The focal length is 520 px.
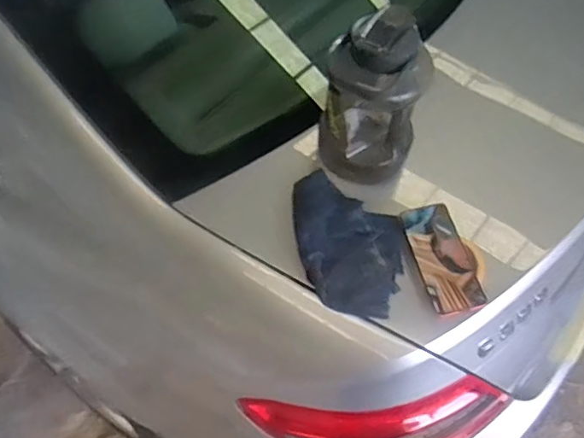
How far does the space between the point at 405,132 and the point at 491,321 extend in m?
0.294

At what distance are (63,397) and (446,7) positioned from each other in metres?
1.546

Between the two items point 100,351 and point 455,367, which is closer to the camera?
point 455,367

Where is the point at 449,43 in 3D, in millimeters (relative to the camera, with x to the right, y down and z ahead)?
(557, -618, 1829)

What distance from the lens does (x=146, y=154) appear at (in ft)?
3.041

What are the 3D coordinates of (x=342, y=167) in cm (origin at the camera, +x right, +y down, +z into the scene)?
(7.4, -7.5, 75.9)

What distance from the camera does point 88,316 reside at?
102.1 centimetres

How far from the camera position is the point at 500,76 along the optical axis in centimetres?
170.0

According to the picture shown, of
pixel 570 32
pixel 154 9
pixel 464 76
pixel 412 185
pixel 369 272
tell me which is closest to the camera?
pixel 369 272

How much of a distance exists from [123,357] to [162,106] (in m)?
0.479

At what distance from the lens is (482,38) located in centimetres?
162.4

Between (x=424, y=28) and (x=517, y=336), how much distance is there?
0.821m

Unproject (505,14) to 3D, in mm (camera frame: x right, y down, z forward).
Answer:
(597, -571, 1448)

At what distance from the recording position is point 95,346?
103.3 centimetres

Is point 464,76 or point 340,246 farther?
point 464,76

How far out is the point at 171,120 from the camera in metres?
0.855

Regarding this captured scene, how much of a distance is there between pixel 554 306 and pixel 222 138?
626 millimetres

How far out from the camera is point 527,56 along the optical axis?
4.824ft

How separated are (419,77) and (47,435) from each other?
1.534m

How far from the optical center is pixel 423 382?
2.556 ft

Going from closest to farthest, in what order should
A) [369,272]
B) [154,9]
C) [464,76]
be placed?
[369,272] → [154,9] → [464,76]

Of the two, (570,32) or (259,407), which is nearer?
(259,407)

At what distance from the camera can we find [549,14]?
4.117ft
